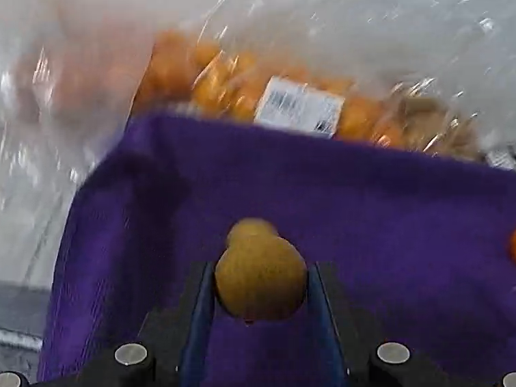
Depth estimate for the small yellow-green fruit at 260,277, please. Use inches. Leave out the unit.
4.4
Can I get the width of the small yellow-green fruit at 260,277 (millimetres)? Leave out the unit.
25
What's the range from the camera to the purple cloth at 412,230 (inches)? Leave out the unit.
10.1
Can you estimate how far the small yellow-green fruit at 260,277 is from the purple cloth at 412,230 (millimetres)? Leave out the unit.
174
